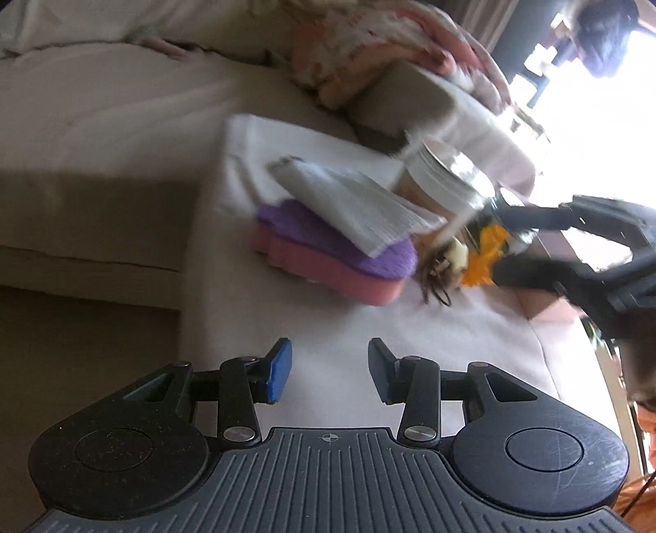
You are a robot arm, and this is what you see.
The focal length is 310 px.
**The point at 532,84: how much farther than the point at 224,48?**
About 1.264m.

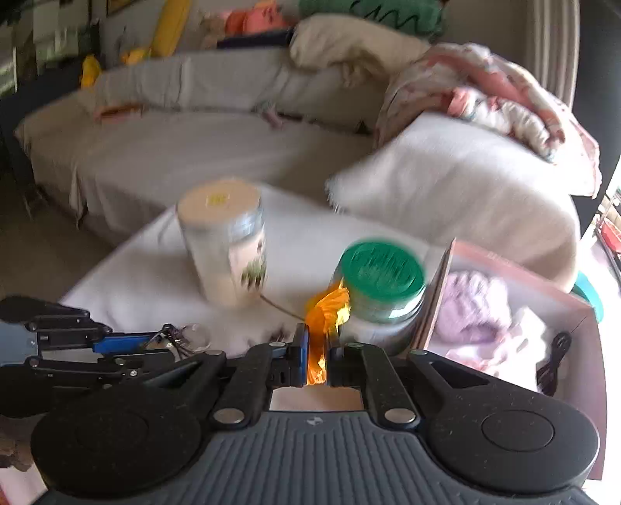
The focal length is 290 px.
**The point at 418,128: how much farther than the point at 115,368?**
About 0.174m.

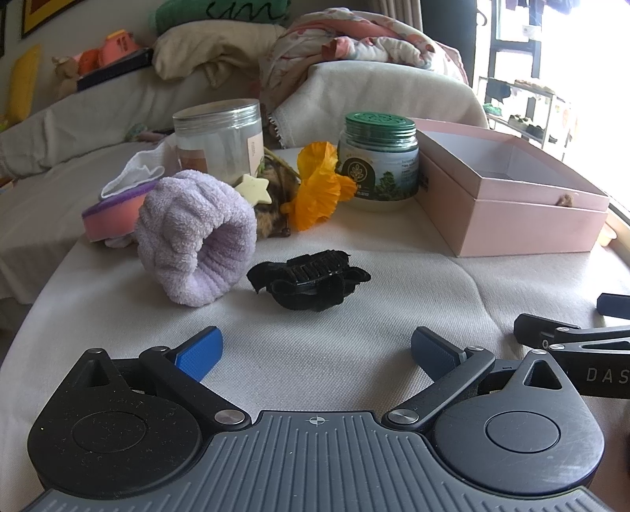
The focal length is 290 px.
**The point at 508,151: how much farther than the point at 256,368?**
About 0.203m.

